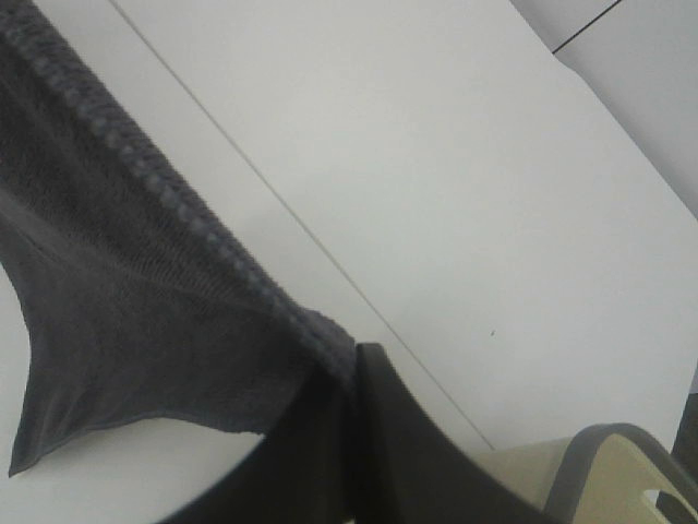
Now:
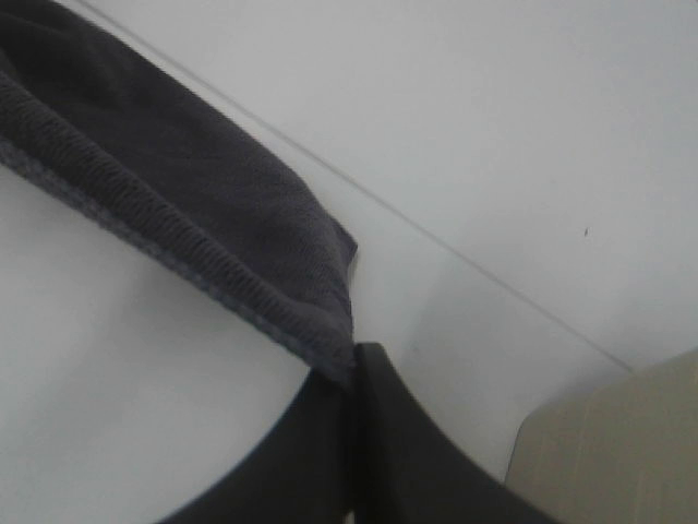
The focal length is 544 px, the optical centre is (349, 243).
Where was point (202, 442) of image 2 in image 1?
[165, 436]
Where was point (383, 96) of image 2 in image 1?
[356, 200]
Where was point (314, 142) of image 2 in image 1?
[296, 226]
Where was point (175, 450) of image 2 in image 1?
[145, 438]
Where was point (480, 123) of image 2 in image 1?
[423, 235]
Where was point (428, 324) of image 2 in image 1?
hidden
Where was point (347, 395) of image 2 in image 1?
on the gripper
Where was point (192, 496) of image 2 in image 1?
[151, 473]
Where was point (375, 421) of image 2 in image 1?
on the gripper
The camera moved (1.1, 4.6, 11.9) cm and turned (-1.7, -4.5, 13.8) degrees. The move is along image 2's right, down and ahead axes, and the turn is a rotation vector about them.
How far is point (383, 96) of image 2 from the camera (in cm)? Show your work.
Same point in image 1: (356, 200)
Lens distortion: small
Corrected for the turn = (356, 200) rotated by (1.7, 4.5, -13.8) degrees = (386, 178)
Parallax in y = 178 - 96 = 82 px
Pixels from centre = 178 - 243 = -65 px
Depth = (focal length × move down - pixels from centre × move ahead) / parallax = (544 × 4.6 - (-65) × 11.9) / 82 = (2502.4 - (-773.5)) / 82 = 3275.9 / 82 = 40.0 cm
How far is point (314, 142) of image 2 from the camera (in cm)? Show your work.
Same point in image 1: (296, 226)
Lens distortion: small
Corrected for the turn = (296, 226) rotated by (1.7, 4.5, -13.8) degrees = (334, 218)
Parallax in y = 218 - 142 = 76 px
Pixels from centre = 218 - 243 = -25 px
Depth = (focal length × move down - pixels from centre × move ahead) / parallax = (544 × 4.6 - (-25) × 11.9) / 76 = (2502.4 - (-297.5)) / 76 = 2799.9 / 76 = 36.8 cm
